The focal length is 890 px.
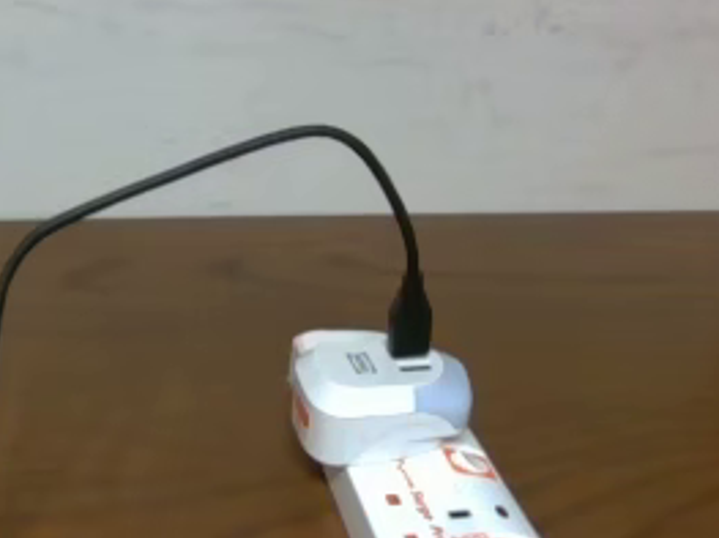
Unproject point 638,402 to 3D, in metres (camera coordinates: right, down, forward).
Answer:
(0.140, 0.070, 0.475)

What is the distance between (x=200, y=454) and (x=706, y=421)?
0.835 ft

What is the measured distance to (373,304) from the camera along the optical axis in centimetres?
53.9

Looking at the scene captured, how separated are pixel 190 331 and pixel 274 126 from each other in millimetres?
195

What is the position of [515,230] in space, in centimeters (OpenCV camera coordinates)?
(10.9, -2.6, 66.8)

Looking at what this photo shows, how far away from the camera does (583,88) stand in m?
0.679

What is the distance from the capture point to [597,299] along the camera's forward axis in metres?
0.582

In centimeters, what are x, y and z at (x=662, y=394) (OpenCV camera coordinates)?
(15.6, 6.7, 48.7)

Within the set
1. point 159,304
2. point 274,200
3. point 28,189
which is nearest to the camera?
point 159,304

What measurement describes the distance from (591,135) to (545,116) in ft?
0.140

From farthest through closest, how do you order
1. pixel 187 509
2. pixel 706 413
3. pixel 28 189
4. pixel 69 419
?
1. pixel 28 189
2. pixel 706 413
3. pixel 69 419
4. pixel 187 509

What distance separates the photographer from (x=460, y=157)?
2.211 feet

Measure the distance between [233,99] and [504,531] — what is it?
0.373 meters

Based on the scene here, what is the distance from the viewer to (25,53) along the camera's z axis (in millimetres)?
552

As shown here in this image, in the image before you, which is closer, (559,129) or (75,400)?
(75,400)

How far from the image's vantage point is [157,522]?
0.345m

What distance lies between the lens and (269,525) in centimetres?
35.2

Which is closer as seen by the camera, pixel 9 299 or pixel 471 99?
pixel 9 299

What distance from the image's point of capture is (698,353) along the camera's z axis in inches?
20.98

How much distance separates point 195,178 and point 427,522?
36.2cm

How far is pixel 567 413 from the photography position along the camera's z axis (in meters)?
0.459

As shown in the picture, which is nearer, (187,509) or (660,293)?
(187,509)

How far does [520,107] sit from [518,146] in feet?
0.093
